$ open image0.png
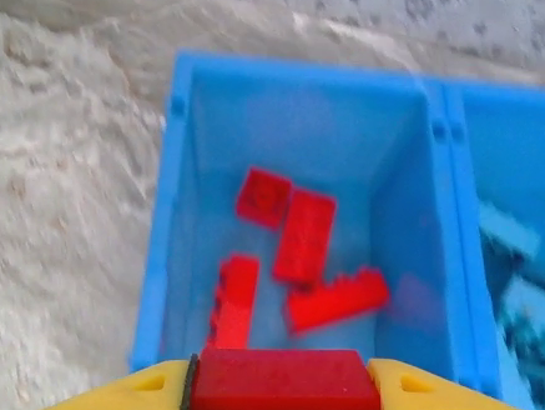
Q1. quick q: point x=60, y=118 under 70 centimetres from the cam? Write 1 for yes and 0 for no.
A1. 1

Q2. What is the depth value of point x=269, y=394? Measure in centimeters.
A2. 7.4 centimetres.

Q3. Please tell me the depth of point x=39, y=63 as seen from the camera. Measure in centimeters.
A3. 39.1 centimetres.

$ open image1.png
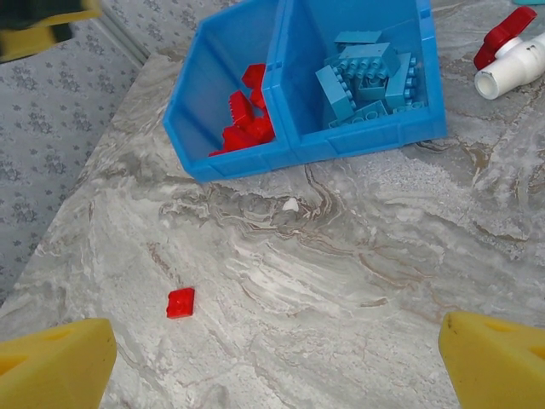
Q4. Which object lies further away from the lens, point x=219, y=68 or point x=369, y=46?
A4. Point x=219, y=68.

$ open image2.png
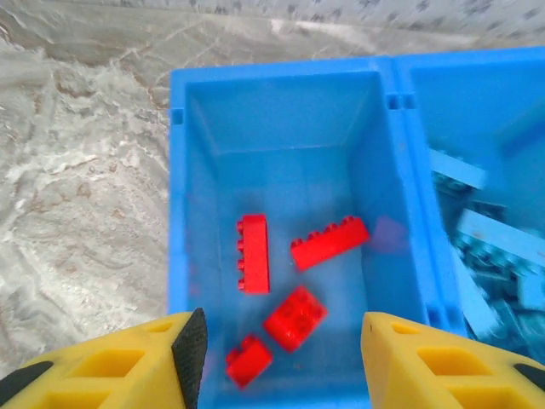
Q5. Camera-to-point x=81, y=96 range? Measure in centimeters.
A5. 34.8 centimetres.

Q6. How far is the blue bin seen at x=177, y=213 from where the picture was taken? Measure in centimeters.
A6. 19.9 centimetres.

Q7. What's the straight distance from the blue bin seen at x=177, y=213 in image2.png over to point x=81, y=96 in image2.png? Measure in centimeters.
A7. 24.1 centimetres.

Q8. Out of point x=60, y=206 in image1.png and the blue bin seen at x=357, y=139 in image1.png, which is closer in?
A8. The blue bin seen at x=357, y=139 in image1.png.

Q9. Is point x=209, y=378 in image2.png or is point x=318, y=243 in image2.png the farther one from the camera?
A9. Point x=318, y=243 in image2.png.

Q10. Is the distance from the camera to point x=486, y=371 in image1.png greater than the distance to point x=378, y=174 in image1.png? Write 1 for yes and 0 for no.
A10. 0

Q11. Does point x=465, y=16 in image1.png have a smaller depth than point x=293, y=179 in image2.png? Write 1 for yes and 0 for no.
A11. 0

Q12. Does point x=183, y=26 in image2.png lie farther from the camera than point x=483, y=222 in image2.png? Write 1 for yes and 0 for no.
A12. 1

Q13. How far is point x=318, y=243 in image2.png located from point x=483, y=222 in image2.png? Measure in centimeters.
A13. 12.5 centimetres.

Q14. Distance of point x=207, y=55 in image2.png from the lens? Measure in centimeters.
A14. 36.2 centimetres.

